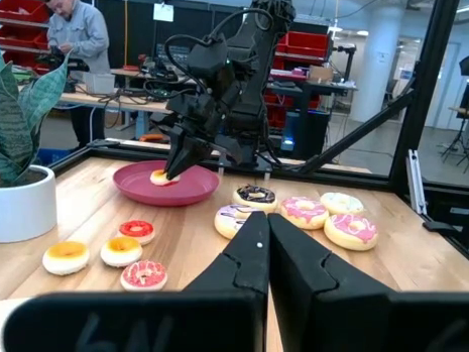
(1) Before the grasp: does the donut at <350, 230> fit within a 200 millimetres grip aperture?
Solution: yep
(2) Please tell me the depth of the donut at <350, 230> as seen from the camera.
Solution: 19.5 inches, roughly.
